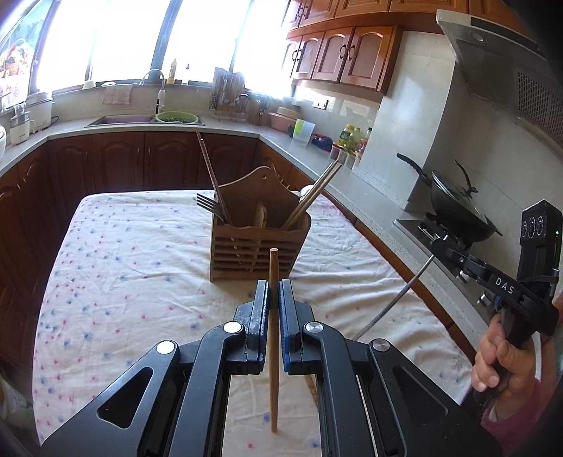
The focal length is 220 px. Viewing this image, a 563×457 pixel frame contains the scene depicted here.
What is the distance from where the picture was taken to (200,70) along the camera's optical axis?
1.436 meters

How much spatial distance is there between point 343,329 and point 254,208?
261 millimetres

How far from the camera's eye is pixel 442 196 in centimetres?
54.6

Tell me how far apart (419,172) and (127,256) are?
96.7 centimetres

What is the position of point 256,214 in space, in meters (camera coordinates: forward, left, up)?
(0.356, 0.023, 0.026)

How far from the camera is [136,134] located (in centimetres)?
100.0

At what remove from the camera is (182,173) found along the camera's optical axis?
50.71 inches

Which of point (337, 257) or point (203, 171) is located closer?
point (337, 257)

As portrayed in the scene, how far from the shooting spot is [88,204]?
41.7 centimetres

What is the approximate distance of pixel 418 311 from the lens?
405 mm

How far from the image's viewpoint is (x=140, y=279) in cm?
31.2

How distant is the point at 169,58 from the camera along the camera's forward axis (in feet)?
4.144

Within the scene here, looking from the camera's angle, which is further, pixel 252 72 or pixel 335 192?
pixel 252 72

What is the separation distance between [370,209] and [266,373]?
62.7cm

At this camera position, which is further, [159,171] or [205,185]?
[205,185]

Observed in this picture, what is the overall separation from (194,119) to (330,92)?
1083mm

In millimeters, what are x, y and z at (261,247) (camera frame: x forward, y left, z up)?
(339, 15, -26)
